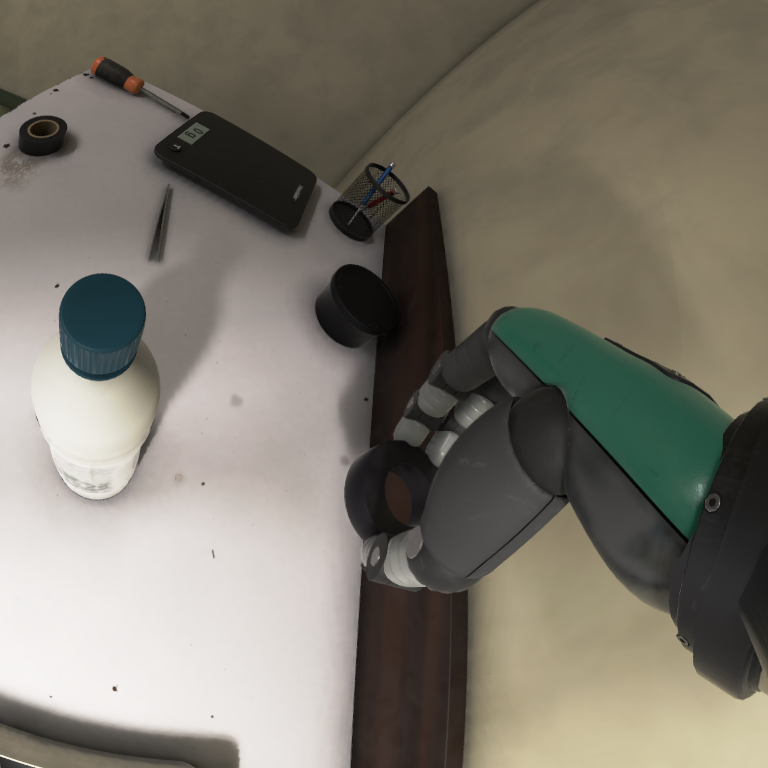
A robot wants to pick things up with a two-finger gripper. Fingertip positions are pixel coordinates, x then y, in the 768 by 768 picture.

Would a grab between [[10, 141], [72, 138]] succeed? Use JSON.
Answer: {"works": true}

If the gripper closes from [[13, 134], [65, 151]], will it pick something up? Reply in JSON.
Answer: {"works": true}

